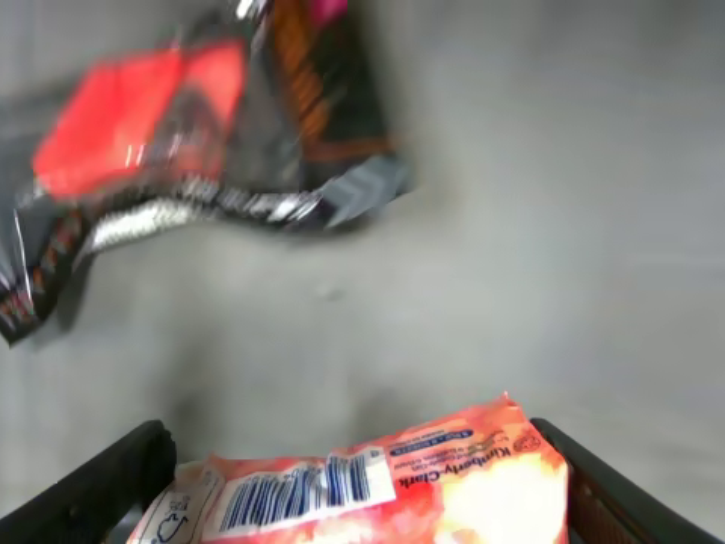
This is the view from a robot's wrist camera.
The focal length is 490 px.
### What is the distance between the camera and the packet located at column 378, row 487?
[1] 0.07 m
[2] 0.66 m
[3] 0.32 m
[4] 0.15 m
1

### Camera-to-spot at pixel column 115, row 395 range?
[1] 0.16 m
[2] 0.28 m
1

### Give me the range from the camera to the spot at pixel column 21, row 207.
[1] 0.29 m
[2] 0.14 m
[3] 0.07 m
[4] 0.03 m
2

